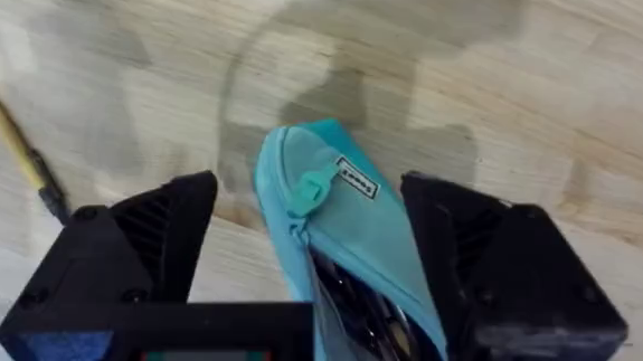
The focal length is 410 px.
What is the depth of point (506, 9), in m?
0.28
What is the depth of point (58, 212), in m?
0.32
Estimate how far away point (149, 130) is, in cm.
31.3
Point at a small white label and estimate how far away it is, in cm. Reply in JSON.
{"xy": [352, 176], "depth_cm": 26.5}
